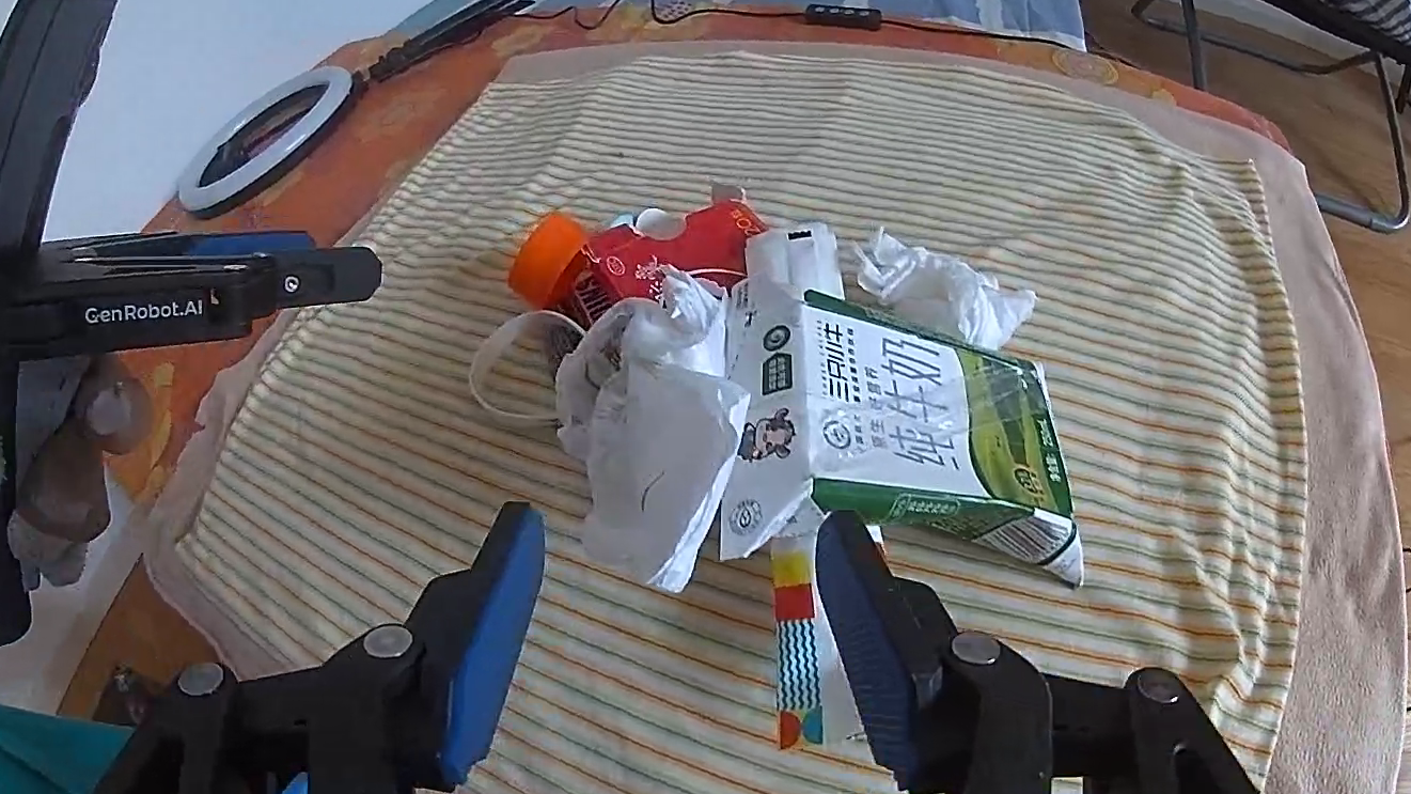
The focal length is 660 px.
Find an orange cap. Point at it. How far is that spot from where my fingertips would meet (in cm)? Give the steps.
Where the fingertips would meet: at (677, 526), depth ≈ 12.9 cm
Orange cap: at (545, 254), depth ≈ 30.3 cm
Forward = object depth - fingertip depth = 30.3 - 12.9 = 17.4 cm
Right of the fingertips ≈ -6.1 cm
Down from the fingertips ≈ -7.9 cm
Total distance = √(forward² + right² + down²) = √(17.4² + (-6.1)² + (-7.9)²) = 20.1 cm
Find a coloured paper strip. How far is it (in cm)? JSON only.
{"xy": [796, 639], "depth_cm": 19.2}
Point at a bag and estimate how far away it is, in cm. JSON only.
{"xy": [655, 446], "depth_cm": 19.5}
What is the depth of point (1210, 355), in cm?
23.8
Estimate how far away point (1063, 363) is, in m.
0.26
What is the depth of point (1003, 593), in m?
0.20
